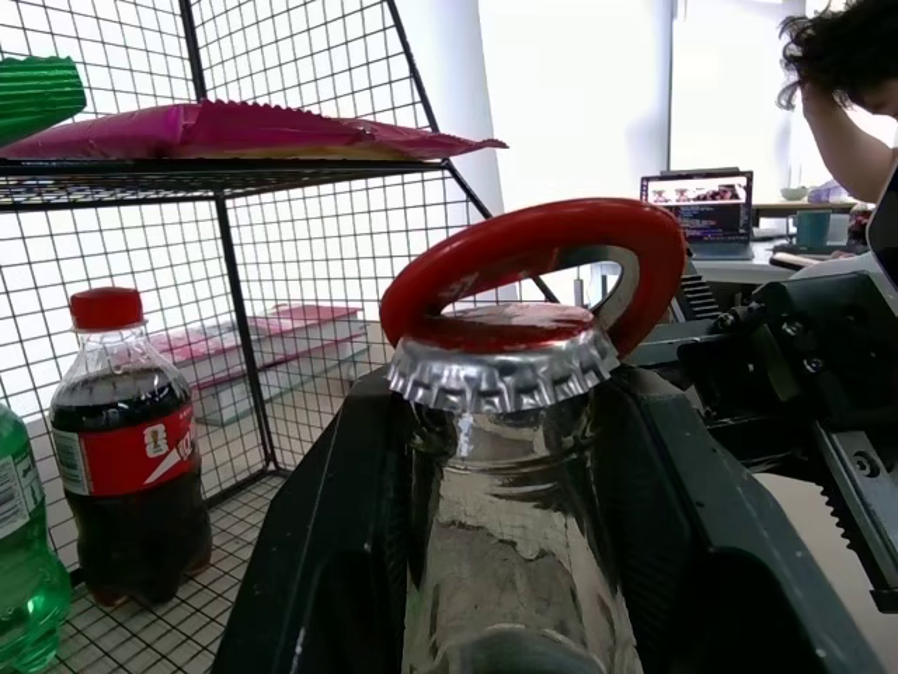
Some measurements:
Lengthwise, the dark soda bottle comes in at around sixteen centimetres.
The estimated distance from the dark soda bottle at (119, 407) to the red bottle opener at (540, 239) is twenty-six centimetres.
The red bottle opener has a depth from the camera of six centimetres.
